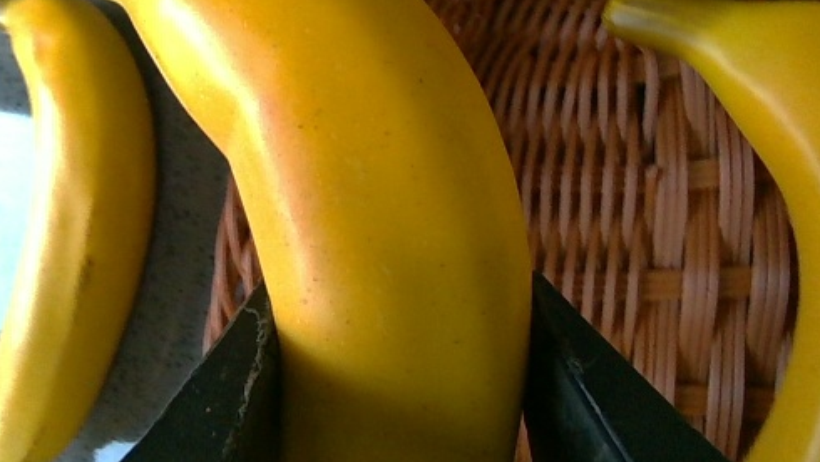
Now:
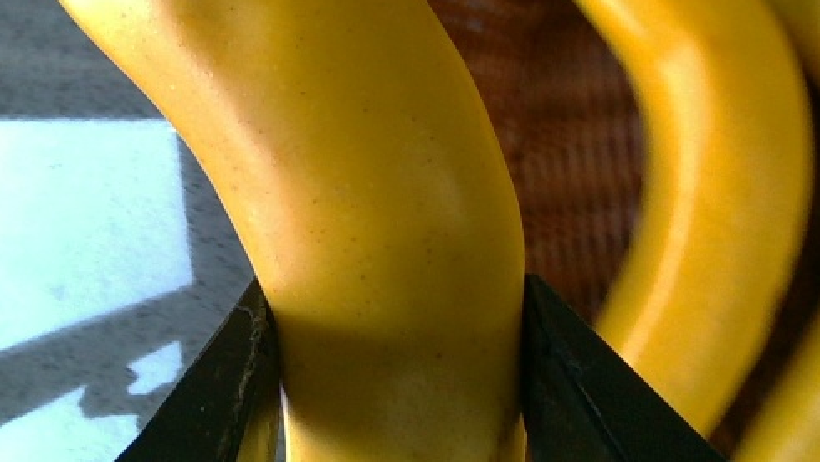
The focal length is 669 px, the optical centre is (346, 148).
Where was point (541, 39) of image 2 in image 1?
[476, 68]
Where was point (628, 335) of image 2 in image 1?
hidden
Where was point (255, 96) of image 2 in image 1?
moved
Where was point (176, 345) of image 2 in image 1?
hidden
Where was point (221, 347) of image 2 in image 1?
on the gripper
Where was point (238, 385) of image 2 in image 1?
on the gripper
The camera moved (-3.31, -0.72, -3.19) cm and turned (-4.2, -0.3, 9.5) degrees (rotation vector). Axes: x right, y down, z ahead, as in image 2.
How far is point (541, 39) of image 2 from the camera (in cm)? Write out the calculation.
Same point in image 1: (476, 68)
Lens distortion: small
Corrected for the turn = (476, 68) rotated by (4.2, 0.3, -9.5) degrees = (462, -3)
Parallax in x = 462 - 541 = -79 px
Pixels from centre = 462 - 346 = 116 px
Depth = (focal length * move right - pixels from centre * move ahead) / parallax = (669 * (-3.31) - 116 * (-3.19)) / (-79) = (-2214.39 - (-370.04)) / (-79) = -1844.35 / (-79) = 23.3 cm
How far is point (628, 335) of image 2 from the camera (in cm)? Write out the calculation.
Same point in image 1: hidden, so can't triangulate
Estimated depth ≈ 19.4 cm
